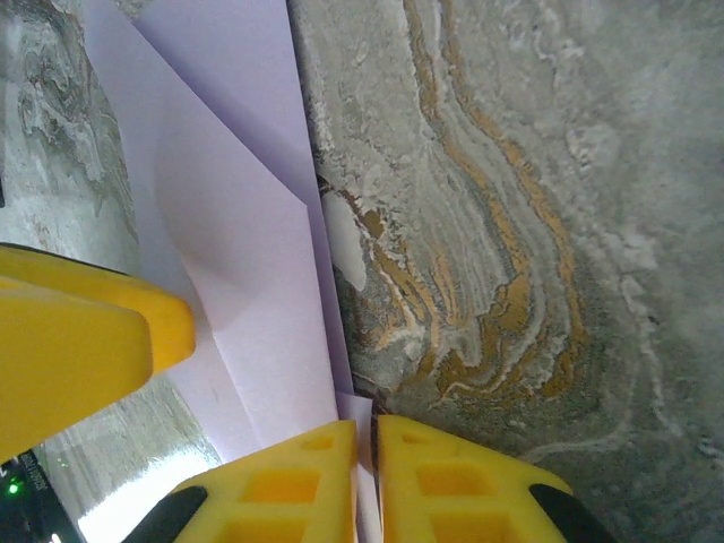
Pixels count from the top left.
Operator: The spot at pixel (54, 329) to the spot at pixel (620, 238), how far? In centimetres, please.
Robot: About 9.2 centimetres apart.
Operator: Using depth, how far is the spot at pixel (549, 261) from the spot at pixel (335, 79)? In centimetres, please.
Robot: 5.4 centimetres
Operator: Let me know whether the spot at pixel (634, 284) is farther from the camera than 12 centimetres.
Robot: No.
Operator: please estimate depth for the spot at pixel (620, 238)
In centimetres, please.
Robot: Around 6.1 centimetres.
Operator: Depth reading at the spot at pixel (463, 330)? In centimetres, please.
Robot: Somewhere near 7.9 centimetres.
